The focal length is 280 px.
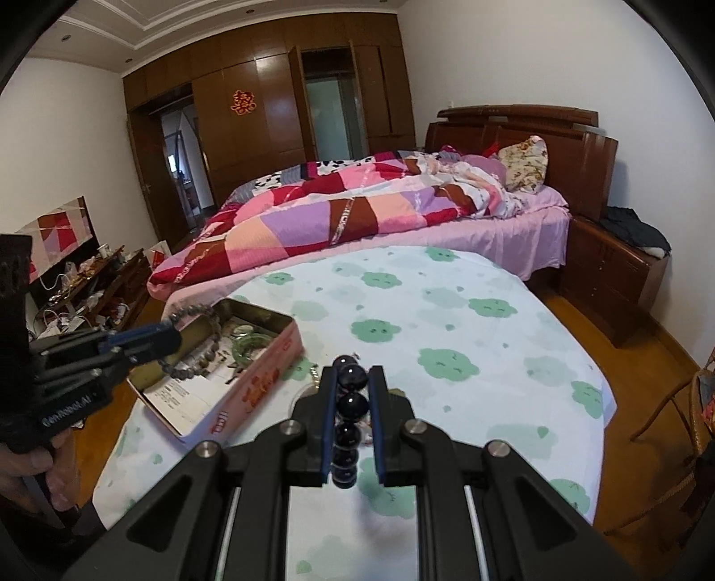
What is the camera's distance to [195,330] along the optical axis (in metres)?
0.351

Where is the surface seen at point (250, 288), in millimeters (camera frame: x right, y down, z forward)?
(-180, -30, 480)

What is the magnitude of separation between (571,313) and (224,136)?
11.907 ft

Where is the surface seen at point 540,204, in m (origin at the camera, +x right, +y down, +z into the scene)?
(0.981, -0.517, 1.080)

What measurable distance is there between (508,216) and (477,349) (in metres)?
1.035

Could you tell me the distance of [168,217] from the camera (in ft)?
10.006

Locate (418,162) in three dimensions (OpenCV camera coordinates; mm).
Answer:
(409, -843, 1427)

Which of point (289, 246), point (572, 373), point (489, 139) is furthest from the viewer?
point (489, 139)

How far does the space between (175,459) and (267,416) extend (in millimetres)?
120

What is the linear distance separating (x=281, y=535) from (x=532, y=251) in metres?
1.355

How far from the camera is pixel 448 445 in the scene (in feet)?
0.220

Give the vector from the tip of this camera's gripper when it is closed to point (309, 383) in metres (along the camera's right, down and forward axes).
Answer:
(-0.045, 0.052, 0.169)

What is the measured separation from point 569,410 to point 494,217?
1070 millimetres

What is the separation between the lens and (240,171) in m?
2.832

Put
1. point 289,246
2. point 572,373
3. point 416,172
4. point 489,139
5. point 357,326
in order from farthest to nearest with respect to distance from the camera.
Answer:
point 489,139
point 416,172
point 289,246
point 357,326
point 572,373

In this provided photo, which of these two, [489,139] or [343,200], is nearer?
[343,200]

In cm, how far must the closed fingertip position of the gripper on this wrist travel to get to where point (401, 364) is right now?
18.3

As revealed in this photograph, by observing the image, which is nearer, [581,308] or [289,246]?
[289,246]

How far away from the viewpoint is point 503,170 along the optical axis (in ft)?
4.037

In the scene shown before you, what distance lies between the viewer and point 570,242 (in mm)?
1034

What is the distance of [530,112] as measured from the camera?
1124 mm

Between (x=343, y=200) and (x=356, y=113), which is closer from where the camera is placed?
(x=343, y=200)

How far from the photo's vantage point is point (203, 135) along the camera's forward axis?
8.014 ft

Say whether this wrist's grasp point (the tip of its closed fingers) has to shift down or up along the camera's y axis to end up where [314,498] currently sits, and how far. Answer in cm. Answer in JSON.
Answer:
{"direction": "down", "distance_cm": 12.5}

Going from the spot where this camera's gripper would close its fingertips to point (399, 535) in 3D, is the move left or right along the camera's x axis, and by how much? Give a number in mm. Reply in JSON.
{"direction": "right", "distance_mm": 37}

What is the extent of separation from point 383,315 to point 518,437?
238 millimetres

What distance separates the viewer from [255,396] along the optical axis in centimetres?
27.5
